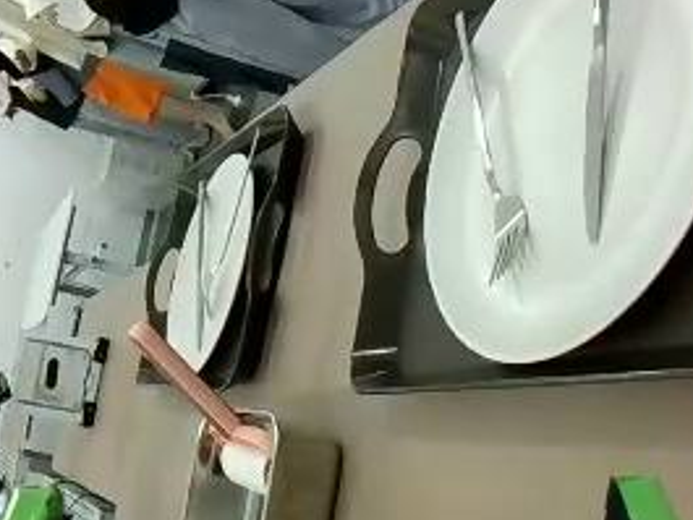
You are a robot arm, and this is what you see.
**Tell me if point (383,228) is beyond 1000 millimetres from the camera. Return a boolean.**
False

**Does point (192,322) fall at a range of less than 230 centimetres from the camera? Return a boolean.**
True

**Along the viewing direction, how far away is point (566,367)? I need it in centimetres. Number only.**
45.8

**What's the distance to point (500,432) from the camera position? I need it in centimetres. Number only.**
50.4

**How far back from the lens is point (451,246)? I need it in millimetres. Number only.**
565

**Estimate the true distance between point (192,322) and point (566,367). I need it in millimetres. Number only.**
661

